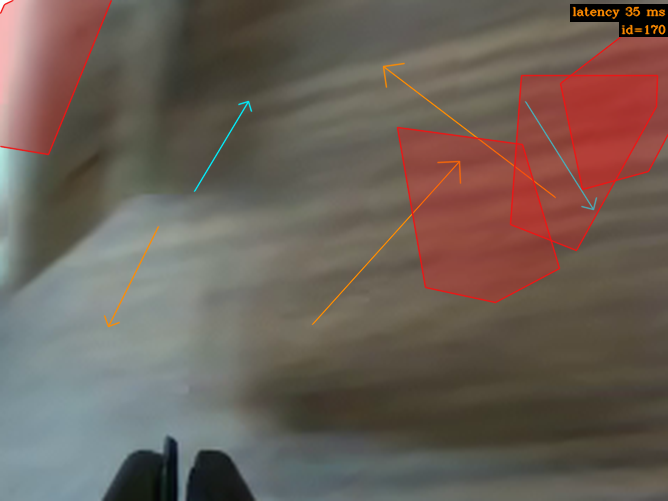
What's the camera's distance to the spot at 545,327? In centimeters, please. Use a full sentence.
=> From the look of it, the spot at 545,327 is 9.8 cm from the camera.
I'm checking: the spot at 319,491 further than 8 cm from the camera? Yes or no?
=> yes
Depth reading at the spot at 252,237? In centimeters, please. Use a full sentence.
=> The spot at 252,237 has a depth from the camera of 10.0 cm.
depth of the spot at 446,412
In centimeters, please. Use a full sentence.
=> The camera is separated from the spot at 446,412 by 10.4 cm.
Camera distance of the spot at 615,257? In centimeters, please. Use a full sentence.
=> From the lens, the spot at 615,257 is about 9.5 cm away.
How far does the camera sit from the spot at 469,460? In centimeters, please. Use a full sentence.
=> The spot at 469,460 lies at roughly 10.5 cm from the camera.
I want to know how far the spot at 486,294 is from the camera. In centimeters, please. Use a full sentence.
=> From the look of it, the spot at 486,294 is 9.8 cm from the camera.
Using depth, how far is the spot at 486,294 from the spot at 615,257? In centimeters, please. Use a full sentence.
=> Measured in 3D, the distance from the spot at 486,294 to the spot at 615,257 is 1.3 cm.
